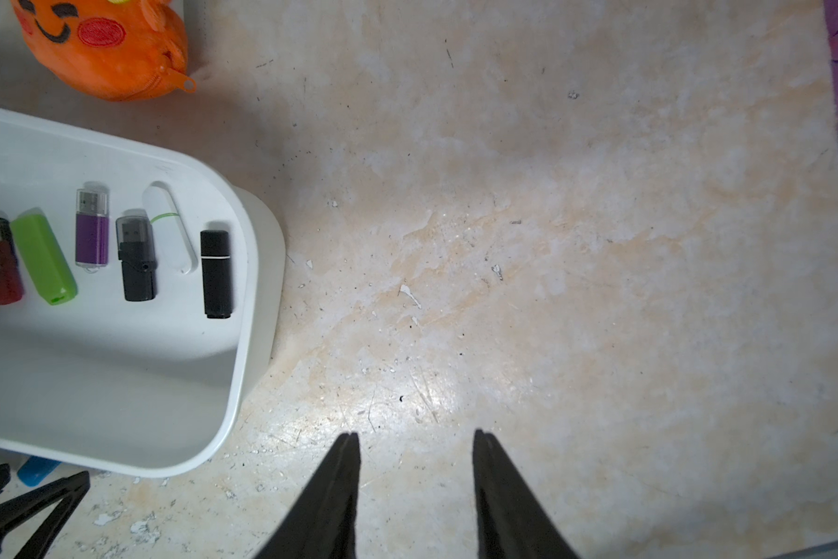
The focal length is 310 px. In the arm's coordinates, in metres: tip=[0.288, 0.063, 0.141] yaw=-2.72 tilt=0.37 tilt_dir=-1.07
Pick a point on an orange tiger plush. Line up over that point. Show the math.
Orange tiger plush: pixel (104, 44)
Going straight down, the gripper lands at: (408, 332)
Error right in the image ≈ -0.163 m
Error up in the image ≈ 0.155 m
Image right, in the arm's axes = (cos(yaw), sin(yaw)) = (cos(-2.72), sin(-2.72)) = (-0.912, -0.409)
Image up, in the arm's axes = (-sin(yaw), cos(yaw)) = (0.409, -0.912)
Move = error right × image right + error up × image up = -0.163 × (-0.912, -0.409) + 0.155 × (0.409, -0.912) = (0.212, -0.075) m
Target = tip + move = (0.288, 0.063) + (0.212, -0.075) = (0.500, -0.012) m
Length of the move = √(0.212² + (-0.075)²) = 0.225 m
Lined up to begin with (within 0.02 m)? 0.225 ≥ 0.02, so no
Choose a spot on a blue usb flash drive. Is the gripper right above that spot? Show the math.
Blue usb flash drive: pixel (38, 468)
Going straight down, the gripper lands at: (408, 332)
Error right in the image ≈ -0.268 m
Error up in the image ≈ -0.095 m
Image right, in the arm's axes = (cos(yaw), sin(yaw)) = (cos(-2.72), sin(-2.72)) = (-0.912, -0.409)
Image up, in the arm's axes = (-sin(yaw), cos(yaw)) = (0.409, -0.912)
Move = error right × image right + error up × image up = -0.268 × (-0.912, -0.409) + (-0.095) × (0.409, -0.912) = (0.206, 0.196) m
Target = tip + move = (0.288, 0.063) + (0.206, 0.196) = (0.494, 0.259) m
Length of the move = √(0.206² + 0.196²) = 0.284 m
Lined up (within 0.02 m)? 0.284 ≥ 0.02, so no
